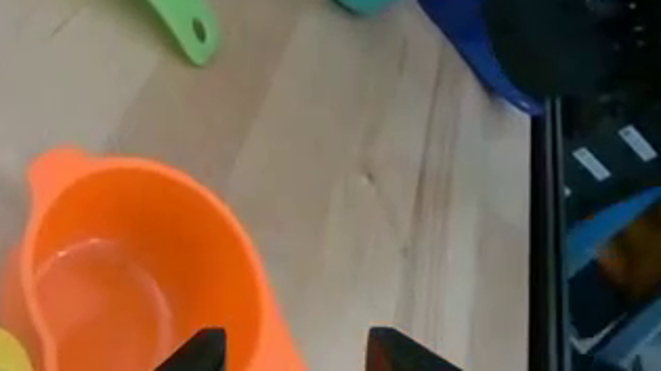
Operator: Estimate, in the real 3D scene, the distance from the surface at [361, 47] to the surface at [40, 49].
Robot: 19.7 cm or so.
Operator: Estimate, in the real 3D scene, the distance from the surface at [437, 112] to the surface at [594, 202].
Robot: 40.9 cm or so.
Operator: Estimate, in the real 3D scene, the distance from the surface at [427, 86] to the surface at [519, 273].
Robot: 12.0 cm or so.
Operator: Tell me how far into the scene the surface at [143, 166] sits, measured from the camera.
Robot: Close to 18.3 cm.
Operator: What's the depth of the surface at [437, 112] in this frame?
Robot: 41.1 cm, roughly.
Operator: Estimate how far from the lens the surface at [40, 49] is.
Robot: 22.9 cm, roughly.
